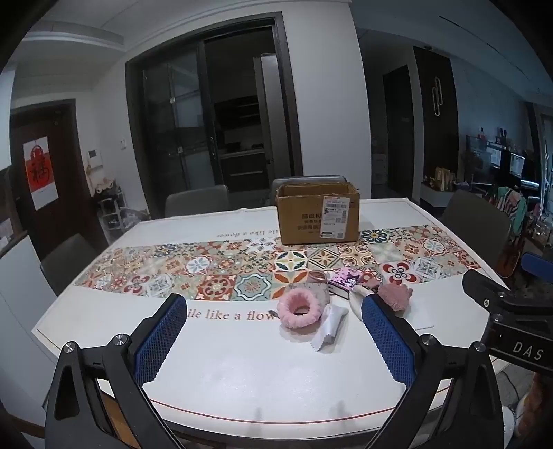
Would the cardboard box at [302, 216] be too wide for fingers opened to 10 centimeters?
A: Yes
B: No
A

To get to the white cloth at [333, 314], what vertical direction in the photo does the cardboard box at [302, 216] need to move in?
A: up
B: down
B

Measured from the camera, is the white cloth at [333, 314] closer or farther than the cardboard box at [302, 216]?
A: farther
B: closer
B

